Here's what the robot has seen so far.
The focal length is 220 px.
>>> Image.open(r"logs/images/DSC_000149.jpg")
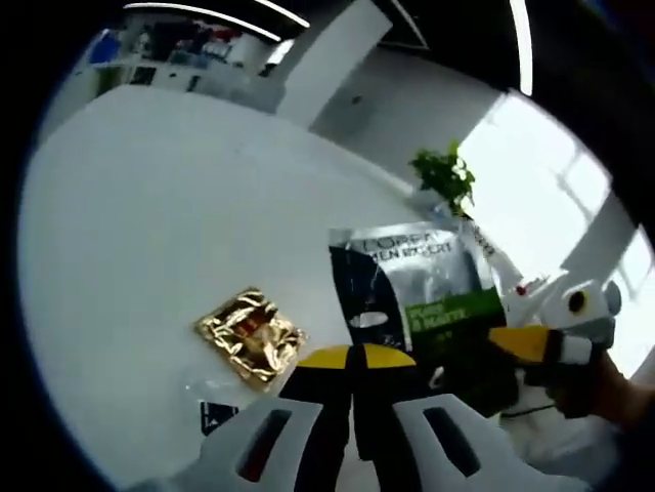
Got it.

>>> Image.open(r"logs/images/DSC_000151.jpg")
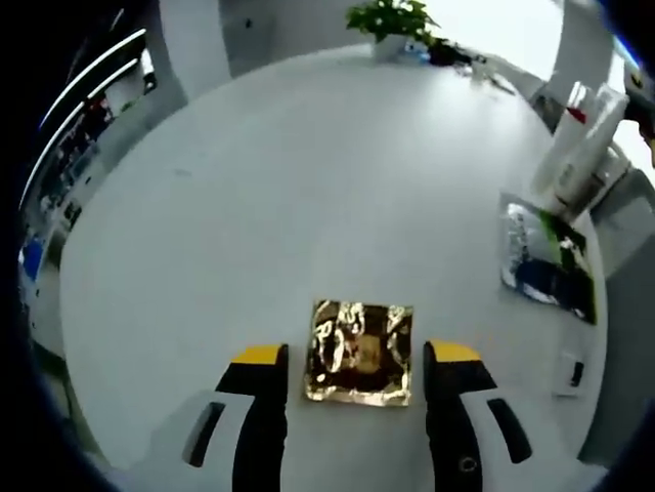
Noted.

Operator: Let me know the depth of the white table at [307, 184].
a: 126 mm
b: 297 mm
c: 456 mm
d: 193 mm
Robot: d: 193 mm
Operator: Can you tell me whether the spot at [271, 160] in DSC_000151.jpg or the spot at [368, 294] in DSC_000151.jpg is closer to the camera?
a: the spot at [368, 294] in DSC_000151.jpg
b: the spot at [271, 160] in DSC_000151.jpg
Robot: a: the spot at [368, 294] in DSC_000151.jpg
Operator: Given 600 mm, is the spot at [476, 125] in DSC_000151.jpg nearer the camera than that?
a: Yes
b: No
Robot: a: Yes
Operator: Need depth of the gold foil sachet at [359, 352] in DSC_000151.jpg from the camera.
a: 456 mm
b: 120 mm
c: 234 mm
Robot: b: 120 mm
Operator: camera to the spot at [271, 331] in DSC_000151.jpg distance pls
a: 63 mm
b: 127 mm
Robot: b: 127 mm
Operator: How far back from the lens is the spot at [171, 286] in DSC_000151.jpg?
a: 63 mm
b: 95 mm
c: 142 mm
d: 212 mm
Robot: c: 142 mm
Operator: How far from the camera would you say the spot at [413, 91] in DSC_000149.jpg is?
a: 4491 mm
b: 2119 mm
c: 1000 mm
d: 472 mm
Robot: b: 2119 mm
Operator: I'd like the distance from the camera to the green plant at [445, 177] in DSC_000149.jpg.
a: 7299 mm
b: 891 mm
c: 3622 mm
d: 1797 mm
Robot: b: 891 mm
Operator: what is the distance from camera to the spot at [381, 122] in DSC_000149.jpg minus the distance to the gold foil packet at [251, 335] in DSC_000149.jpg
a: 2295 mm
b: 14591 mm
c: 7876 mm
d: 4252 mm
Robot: a: 2295 mm
